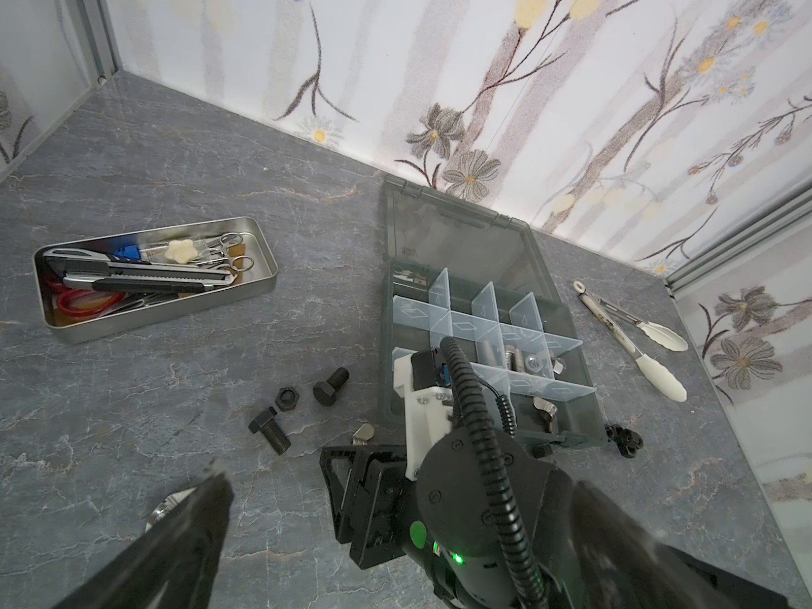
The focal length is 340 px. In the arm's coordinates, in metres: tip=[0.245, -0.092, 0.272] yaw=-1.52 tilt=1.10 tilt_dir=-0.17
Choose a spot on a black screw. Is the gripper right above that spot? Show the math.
Black screw: pixel (264, 424)
Spot straight below the gripper: (278, 530)
Offset right in the image ~ -0.028 m
Offset up in the image ~ 0.077 m
Image right, in the arm's axes = (cos(yaw), sin(yaw)) = (cos(-1.52), sin(-1.52)) = (0.051, -0.999)
Image up, in the arm's axes = (-sin(yaw), cos(yaw)) = (0.999, 0.051)
Move = offset right * image right + offset up * image up = -0.028 * (0.051, -0.999) + 0.077 * (0.999, 0.051) = (0.075, 0.032) m
New position = tip + move = (0.245, -0.092) + (0.075, 0.032) = (0.320, -0.060) m
Length of the move = sqrt(0.075**2 + 0.032**2) = 0.082 m
Lined up (within 0.02 m)? 0.082 >= 0.02, so no
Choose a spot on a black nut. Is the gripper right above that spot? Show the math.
Black nut: pixel (288, 396)
Spot straight below the gripper: (278, 530)
Offset right in the image ~ -0.009 m, after correcting for the viewing angle (in raw pixels, the point is right of the landing spot)
Offset up in the image ~ 0.109 m
Image right, in the arm's axes = (cos(yaw), sin(yaw)) = (cos(-1.52), sin(-1.52)) = (0.051, -0.999)
Image up, in the arm's axes = (-sin(yaw), cos(yaw)) = (0.999, 0.051)
Move = offset right * image right + offset up * image up = -0.009 * (0.051, -0.999) + 0.109 * (0.999, 0.051) = (0.108, 0.015) m
New position = tip + move = (0.245, -0.092) + (0.108, 0.015) = (0.353, -0.077) m
Length of the move = sqrt(0.108**2 + 0.015**2) = 0.109 m
Lined up (within 0.02 m)? 0.109 >= 0.02, so no
